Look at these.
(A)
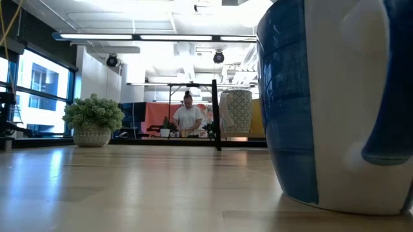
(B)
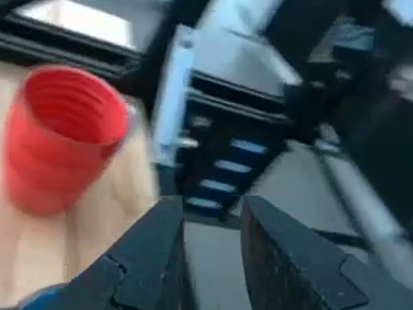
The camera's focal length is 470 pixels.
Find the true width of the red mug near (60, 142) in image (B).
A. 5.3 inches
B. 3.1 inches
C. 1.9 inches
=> B
